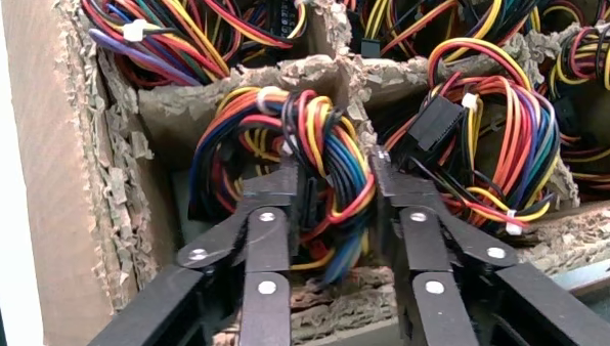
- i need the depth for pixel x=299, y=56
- approx. 20.7 cm
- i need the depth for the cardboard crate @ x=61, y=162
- approx. 15.7 cm
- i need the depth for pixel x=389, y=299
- approx. 15.6 cm
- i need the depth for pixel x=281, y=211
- approx. 11.3 cm
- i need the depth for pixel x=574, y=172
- approx. 25.5 cm
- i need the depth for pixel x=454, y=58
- approx. 19.9 cm
